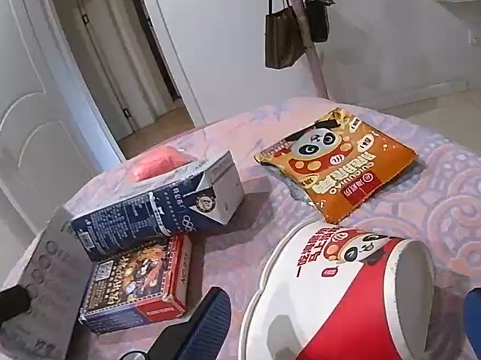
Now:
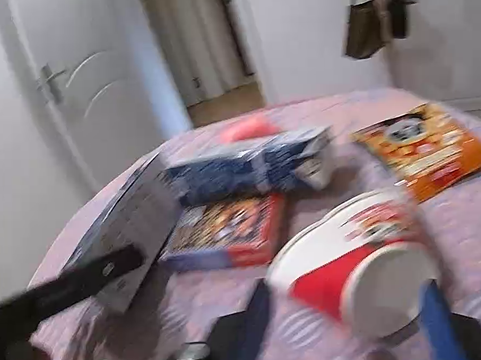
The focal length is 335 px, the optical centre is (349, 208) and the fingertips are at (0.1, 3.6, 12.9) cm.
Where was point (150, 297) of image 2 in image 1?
[79, 357]
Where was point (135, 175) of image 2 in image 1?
[41, 234]
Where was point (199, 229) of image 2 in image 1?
[111, 285]
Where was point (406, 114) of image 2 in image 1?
[314, 124]
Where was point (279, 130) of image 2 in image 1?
[184, 162]
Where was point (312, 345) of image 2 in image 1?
out of view
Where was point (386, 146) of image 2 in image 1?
[295, 163]
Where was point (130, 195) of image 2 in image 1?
[39, 254]
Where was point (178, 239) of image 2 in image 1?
[92, 297]
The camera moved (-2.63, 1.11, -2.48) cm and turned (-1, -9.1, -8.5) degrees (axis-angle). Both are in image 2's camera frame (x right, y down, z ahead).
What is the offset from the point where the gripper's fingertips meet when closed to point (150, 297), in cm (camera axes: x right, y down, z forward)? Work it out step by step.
Match in image 1: (79, 357)
Lens distortion: too large to triangulate
Estimated depth ≈ 21.8 cm
Right of the camera ≈ -15.4 cm
Down from the camera ≈ 6.9 cm
From the fingertips = (right, down, depth) − fingertips = (-15.4, 6.9, 21.8) − (0.1, 3.6, 12.9) = (-15.5, 3.3, 8.9) cm
Between the fingers? no
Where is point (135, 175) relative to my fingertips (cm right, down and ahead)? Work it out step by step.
Match in image 1: (41, 234)
Lens distortion: large, but it has little effect on this depth
Without the rotation = (41, 234) rotated by (1, 9.1, 8.5) degrees = (127, 189)
Disparity in y = 189 − 175 = 14 px
Pixels from centre = 189 − 208 = -19 px
Depth = (focal length × move down − pixels from centre × move ahead) / disparity = (335 × 1.11 − (-19) × (-2.48)) / 14 = (371.85 − 47.12) / 14 = 324.73 / 14 = 23.2 cm
Right of the camera ≈ -17.5 cm
Down from the camera ≈ -2.7 cm
From the fingertips = (right, down, depth) − fingertips = (-17.5, -2.7, 23.2) − (0.1, 3.6, 12.9) = (-17.6, -6.3, 10.3) cm
Between the fingers? no
